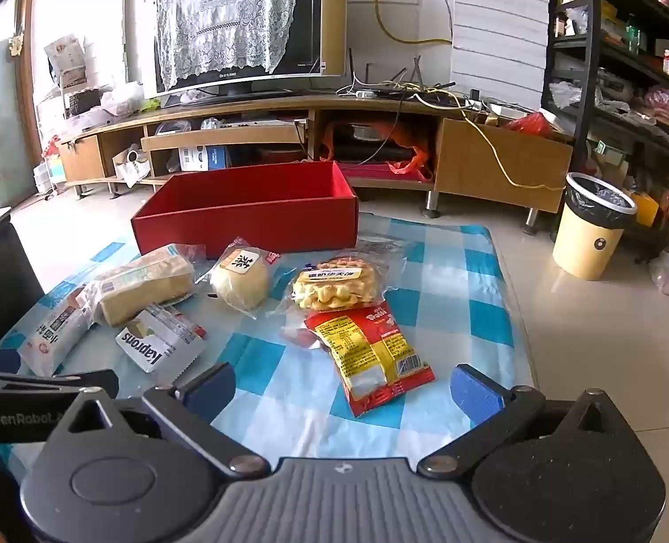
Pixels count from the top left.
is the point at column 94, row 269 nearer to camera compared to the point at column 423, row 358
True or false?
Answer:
false
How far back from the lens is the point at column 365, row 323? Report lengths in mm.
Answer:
The distance from the camera to the point at column 365, row 323 is 283 mm.
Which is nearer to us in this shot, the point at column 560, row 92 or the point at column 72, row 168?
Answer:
Between the point at column 560, row 92 and the point at column 72, row 168, the lens is nearest to the point at column 560, row 92.
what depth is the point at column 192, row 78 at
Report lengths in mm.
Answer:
The distance from the camera to the point at column 192, row 78 is 1102 mm.
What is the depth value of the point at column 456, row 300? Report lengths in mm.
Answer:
Measured from the camera, the point at column 456, row 300 is 341 mm away.
